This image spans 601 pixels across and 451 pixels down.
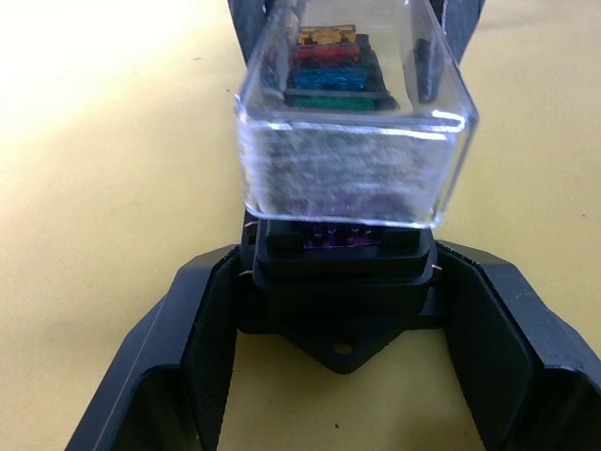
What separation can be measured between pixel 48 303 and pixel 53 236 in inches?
1.07

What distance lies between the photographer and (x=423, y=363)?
0.090 m

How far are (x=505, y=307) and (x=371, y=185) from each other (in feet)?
0.105

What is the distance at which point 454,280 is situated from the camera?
0.268 ft

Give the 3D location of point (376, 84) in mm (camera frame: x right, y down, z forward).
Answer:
(20, -36, 95)

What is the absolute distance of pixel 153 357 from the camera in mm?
58

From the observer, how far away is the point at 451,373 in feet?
0.290

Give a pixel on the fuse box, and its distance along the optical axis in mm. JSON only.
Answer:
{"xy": [339, 281], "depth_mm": 78}

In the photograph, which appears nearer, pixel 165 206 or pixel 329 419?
pixel 329 419

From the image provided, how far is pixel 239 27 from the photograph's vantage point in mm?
105

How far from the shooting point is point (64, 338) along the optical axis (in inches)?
3.96

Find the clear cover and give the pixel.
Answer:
(353,113)

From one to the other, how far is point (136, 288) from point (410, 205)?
0.267ft

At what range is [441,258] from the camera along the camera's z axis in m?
0.086

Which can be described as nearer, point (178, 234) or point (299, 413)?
point (299, 413)

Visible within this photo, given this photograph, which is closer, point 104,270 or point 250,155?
point 250,155

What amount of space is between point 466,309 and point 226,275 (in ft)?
0.166

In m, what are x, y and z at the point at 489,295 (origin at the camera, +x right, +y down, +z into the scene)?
(0.035, 0.013, 0.068)

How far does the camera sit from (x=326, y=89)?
95 millimetres
